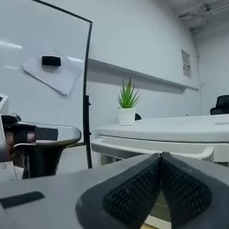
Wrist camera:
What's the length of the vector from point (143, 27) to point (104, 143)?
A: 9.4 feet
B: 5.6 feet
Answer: B
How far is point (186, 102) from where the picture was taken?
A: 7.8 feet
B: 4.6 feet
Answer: A
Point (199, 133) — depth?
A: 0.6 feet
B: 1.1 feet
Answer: A
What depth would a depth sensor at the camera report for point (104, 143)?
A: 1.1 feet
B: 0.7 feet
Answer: A
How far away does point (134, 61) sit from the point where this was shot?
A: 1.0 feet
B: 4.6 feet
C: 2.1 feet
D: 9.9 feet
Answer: B
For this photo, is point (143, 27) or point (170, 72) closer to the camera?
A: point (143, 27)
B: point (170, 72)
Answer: A
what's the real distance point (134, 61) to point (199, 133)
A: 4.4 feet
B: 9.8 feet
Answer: A
